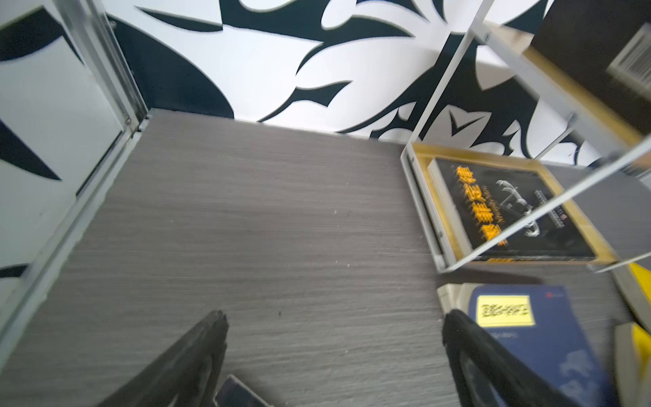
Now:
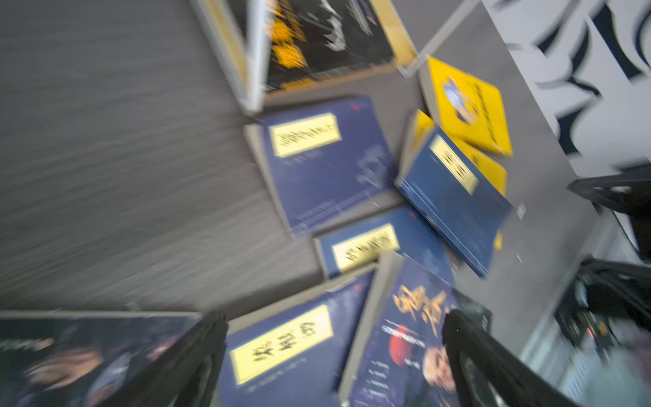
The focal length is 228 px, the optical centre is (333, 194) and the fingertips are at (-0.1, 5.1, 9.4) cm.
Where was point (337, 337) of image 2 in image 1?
out of view
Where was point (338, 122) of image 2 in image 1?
[531, 306]
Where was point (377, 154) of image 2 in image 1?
[583, 363]
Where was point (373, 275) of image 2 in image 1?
out of view
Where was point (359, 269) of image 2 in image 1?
out of view
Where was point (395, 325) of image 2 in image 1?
out of view
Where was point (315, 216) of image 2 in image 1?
out of view
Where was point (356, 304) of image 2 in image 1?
out of view
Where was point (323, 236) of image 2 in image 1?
out of view
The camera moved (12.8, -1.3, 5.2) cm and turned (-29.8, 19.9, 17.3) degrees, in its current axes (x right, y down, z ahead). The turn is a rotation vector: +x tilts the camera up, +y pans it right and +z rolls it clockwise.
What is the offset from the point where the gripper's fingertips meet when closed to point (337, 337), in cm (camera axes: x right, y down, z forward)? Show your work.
Match in image 1: out of view, so can't triangulate
Depth by eye ≈ 23.8 cm
Right of the camera ≈ 0.4 cm
Down from the camera ≈ 14.0 cm
Offset = (right, down, depth) - fingertips = (0.4, 14.0, 23.8) - (-0.1, 5.1, 9.4) = (0.5, 8.9, 14.4) cm
Is that point where the fingertips would close? no
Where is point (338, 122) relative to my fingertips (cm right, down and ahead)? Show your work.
Match in image 1: (531, 306)
Lens distortion: small
Corrected for the turn = (531, 306) rotated by (29.8, -19.9, -17.3) degrees = (418, 134)
Parallax in x = 418 - 338 = 80 px
Pixels from centre = 418 - 333 = 85 px
Depth = (focal length × move right - pixels from centre × move ahead) / parallax = (228 × 12.8 - 85 × 5.2) / 80 = (2918.4 - 442) / 80 = 2476.4 / 80 = 31.0 cm
Right of the camera ≈ 0.6 cm
Down from the camera ≈ -9.1 cm
Offset = (right, down, depth) - fingertips = (0.6, -9.1, 31.0) - (-0.1, 5.1, 9.4) = (0.7, -14.2, 21.6) cm
Is that point where the fingertips would close? no
